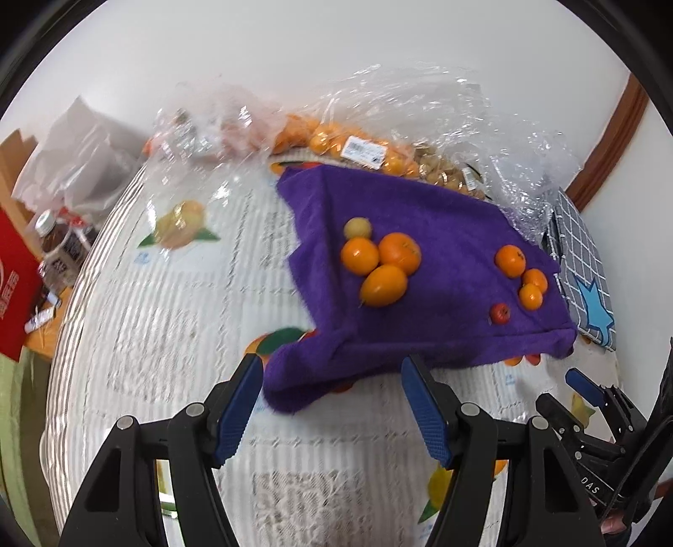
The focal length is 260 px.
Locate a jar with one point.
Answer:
(63,244)

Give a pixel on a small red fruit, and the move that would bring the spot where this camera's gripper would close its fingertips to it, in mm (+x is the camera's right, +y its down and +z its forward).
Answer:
[499,314], offset (172, -12, 96)

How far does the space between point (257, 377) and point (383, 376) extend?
0.122 meters

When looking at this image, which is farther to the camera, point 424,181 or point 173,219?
point 424,181

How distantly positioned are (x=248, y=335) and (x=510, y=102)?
0.588 meters

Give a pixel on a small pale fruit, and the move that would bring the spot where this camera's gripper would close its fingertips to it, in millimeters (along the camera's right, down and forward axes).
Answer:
(358, 228), offset (24, -92, 102)

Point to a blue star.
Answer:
(597, 311)

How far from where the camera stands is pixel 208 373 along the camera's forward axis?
0.540 feet

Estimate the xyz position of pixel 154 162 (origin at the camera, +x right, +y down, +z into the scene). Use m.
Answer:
(-0.182, -0.132, 0.193)

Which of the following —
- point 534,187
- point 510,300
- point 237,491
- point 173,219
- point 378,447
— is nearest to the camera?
point 237,491

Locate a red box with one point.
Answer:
(17, 278)

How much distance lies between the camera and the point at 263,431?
0.153 meters

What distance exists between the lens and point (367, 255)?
0.214 meters

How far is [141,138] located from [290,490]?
23.22 inches

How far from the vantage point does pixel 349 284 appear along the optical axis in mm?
221

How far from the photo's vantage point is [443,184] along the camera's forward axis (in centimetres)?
34.0

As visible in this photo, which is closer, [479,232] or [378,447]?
[378,447]

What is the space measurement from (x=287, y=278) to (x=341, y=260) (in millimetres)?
50

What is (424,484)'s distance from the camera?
0.148m

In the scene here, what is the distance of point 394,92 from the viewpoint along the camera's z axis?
0.300 metres

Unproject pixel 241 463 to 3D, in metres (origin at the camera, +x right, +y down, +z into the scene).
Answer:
(-0.061, 0.114, 0.137)

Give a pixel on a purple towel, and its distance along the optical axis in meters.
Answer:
(421,236), 0.282 meters

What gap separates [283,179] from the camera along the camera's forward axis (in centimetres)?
27.8
